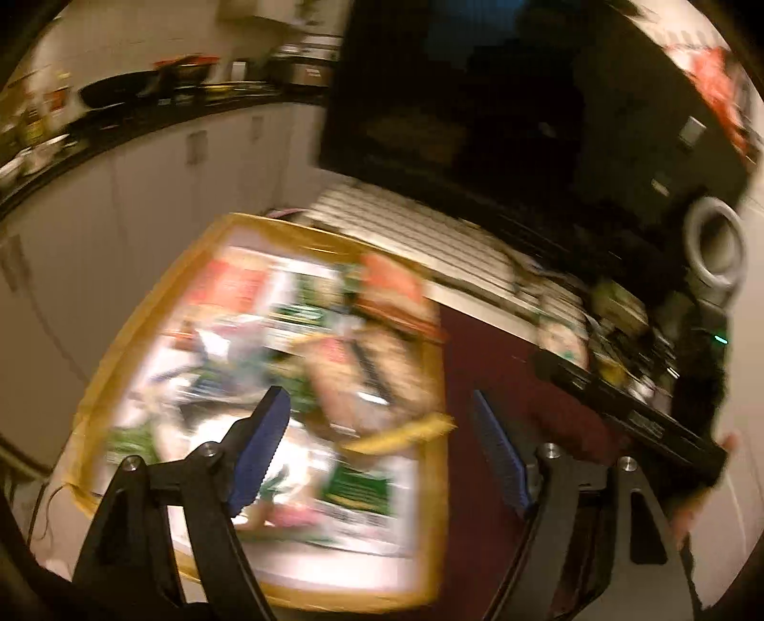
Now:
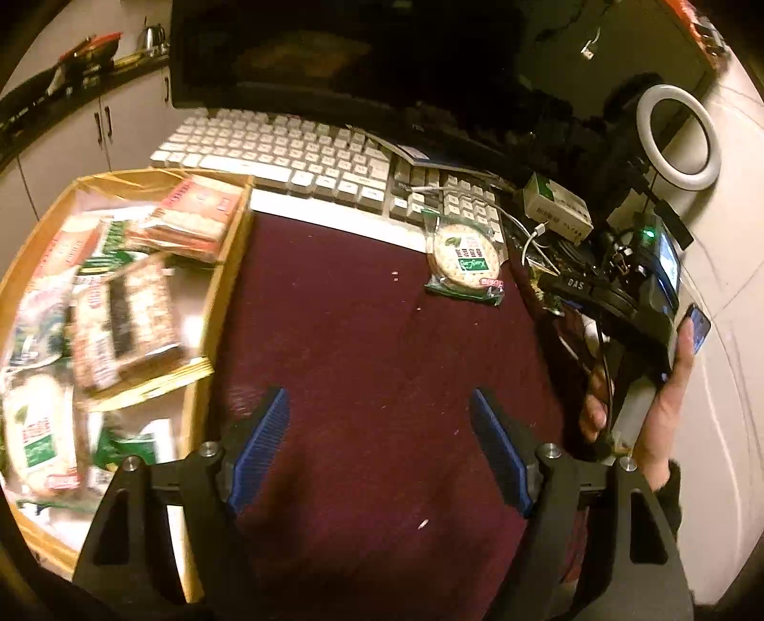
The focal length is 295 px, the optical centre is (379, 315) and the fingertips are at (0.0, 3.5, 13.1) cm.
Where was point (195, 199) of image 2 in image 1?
[396, 281]
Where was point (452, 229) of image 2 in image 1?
[556, 327]
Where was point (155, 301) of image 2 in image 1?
[409, 369]
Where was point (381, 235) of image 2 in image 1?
[507, 327]
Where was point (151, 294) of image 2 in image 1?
[401, 363]
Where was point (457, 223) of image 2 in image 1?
[559, 322]
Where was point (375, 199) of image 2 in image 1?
[499, 296]
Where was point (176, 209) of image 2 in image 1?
[393, 289]
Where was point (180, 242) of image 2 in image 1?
[406, 321]
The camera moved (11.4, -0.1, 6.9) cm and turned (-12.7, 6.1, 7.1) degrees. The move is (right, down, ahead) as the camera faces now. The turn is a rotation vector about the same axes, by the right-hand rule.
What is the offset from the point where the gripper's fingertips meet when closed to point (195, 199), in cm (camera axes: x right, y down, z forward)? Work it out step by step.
Match in image 1: (396, 281)
Lens distortion: too large to triangulate
Estimated depth ≈ 16.8 cm
Right of the camera ≈ -13.1 cm
Down from the camera ≈ -8.2 cm
Offset = (right, down, depth) − fingertips = (-13.1, -8.2, 16.8) − (0.0, 3.5, 13.1) = (-13.1, -11.7, 3.7) cm
Would the fingertips close on that exact spot? no
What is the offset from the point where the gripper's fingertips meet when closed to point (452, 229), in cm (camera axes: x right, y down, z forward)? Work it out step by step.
Match in image 1: (556, 327)
Lens distortion: too large to triangulate
Estimated depth ≈ 27.0 cm
Right of the camera ≈ 7.1 cm
Down from the camera ≈ -8.3 cm
Offset = (right, down, depth) − fingertips = (7.1, -8.3, 27.0) − (0.0, 3.5, 13.1) = (7.1, -11.8, 13.9) cm
Would the fingertips close on that exact spot? no
